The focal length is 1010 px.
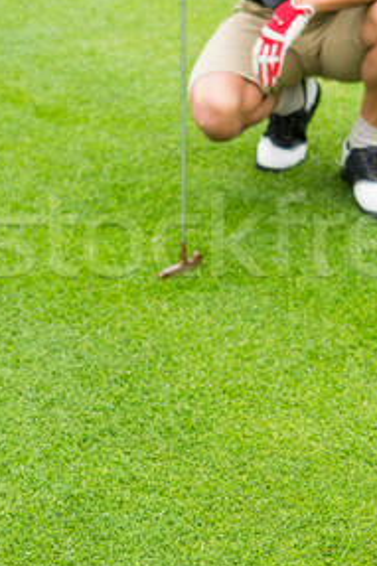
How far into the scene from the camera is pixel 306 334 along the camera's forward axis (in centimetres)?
254

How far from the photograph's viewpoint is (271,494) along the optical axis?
82.7 inches

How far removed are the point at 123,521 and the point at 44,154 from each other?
5.26 feet

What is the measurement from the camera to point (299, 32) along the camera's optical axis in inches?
107

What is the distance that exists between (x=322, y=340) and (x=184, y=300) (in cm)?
39

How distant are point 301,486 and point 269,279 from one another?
0.78 metres

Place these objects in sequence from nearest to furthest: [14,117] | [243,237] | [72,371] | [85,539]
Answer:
[85,539] < [72,371] < [243,237] < [14,117]

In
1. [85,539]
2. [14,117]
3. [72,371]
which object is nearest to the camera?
[85,539]

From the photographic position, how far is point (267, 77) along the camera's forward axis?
2.75 m

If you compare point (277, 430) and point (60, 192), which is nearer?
point (277, 430)

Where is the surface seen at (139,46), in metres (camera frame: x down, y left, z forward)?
(-0.94, 0.20, 4.00)

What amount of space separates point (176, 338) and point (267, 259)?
1.45 feet

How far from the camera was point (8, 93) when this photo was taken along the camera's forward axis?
12.2 feet

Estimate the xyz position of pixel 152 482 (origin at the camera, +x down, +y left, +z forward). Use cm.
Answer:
(41, 7, 213)

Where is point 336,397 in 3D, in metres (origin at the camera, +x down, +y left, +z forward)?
(0.26, -0.34, 2.33)

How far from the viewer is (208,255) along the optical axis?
2.86 metres

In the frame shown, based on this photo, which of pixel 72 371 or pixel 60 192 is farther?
pixel 60 192

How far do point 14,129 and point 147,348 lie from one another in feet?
4.22

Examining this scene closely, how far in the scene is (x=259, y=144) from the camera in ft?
10.9

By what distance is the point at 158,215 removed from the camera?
3040 mm

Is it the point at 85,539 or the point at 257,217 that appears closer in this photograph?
the point at 85,539

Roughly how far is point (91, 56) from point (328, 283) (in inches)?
66.1

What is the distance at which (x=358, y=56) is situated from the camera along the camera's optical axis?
2982 mm
